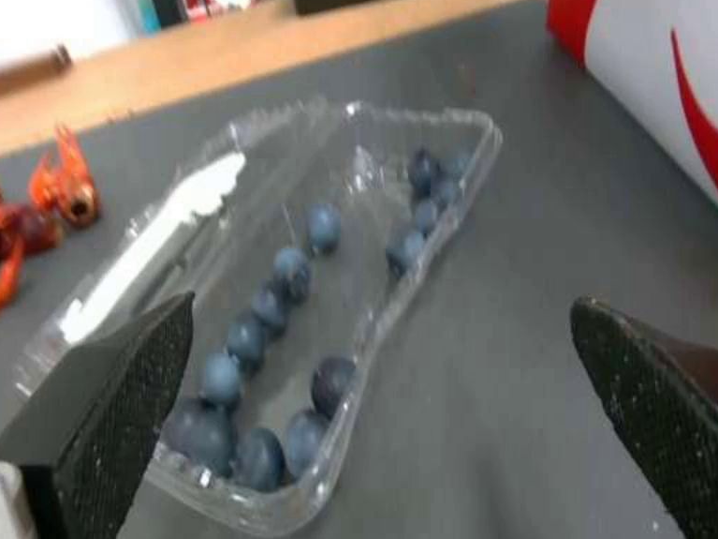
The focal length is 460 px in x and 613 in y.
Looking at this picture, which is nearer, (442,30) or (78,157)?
(78,157)

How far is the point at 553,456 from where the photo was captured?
0.523ft

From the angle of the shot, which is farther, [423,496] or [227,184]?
[227,184]

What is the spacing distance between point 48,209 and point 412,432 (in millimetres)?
292

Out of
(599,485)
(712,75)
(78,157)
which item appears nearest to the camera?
(599,485)

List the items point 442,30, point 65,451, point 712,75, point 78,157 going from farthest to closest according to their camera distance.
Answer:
point 442,30, point 78,157, point 712,75, point 65,451

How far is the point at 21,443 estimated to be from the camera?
68 millimetres

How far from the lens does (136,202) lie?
33.6 centimetres

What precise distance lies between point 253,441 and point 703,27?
0.729 feet

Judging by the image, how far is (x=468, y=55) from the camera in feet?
1.257

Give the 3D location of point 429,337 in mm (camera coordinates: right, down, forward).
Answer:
(31, 23, 204)

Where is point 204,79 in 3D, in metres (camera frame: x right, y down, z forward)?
(-0.164, -0.151, 0.477)

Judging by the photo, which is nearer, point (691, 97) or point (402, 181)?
point (691, 97)

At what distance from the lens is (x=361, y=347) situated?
0.207 m

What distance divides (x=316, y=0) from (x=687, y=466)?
0.533 meters

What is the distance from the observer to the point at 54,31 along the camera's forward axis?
0.597 meters

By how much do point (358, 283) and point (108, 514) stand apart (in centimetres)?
16.6

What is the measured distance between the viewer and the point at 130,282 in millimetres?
224

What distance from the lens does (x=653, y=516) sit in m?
0.142

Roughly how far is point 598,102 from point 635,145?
0.046 meters

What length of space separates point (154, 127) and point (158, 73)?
0.131 metres

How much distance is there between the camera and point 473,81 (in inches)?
13.86

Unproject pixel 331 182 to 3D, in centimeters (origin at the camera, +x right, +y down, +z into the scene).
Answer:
(-1.8, -4.3, 30.0)
